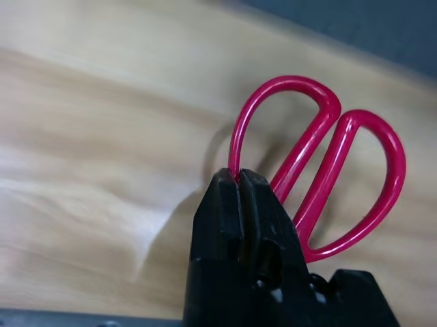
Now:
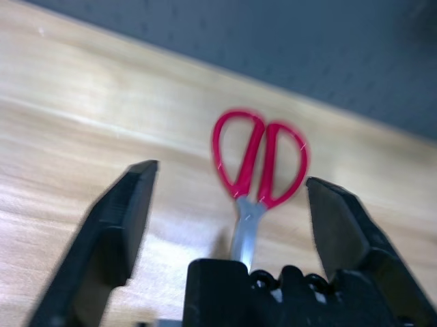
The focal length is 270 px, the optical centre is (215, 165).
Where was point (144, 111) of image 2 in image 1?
[113, 48]
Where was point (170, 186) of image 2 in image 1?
[139, 135]
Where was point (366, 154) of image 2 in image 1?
hidden
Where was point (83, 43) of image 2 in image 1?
out of view
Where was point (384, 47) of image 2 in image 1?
out of view
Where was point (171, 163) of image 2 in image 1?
[143, 109]
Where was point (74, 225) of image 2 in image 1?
[11, 178]
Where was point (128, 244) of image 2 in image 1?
on the gripper
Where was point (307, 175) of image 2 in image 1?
hidden
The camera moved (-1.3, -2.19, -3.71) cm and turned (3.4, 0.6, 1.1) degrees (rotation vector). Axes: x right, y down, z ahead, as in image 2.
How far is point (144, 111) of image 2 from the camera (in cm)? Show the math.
Match in image 1: (113, 48)
Lens distortion: small
With the camera's turn undone = (113, 48) rotated by (-3.4, -0.6, -1.1) degrees = (110, 68)
Parallax in y = 68 - 111 = -43 px
Pixels from centre = 68 - 165 = -97 px
Depth = (focal length * move down - pixels from centre * move ahead) / parallax = (270 * (-2.19) - (-97) * (-3.71)) / (-43) = (-591.3 - 359.87) / (-43) = -951.17 / (-43) = 22.1 cm
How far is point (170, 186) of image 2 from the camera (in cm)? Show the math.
Match in image 1: (139, 135)
Lens distortion: small
With the camera's turn undone = (139, 135) rotated by (-3.4, -0.6, -1.1) degrees = (136, 153)
Parallax in x = 136 - 170 = -34 px
Pixels from centre = 136 - 215 = -79 px
Depth = (focal length * move right - pixels from centre * move ahead) / parallax = (270 * (-1.3) - (-79) * (-3.71)) / (-34) = (-351 - 293.09) / (-34) = -644.09 / (-34) = 18.9 cm
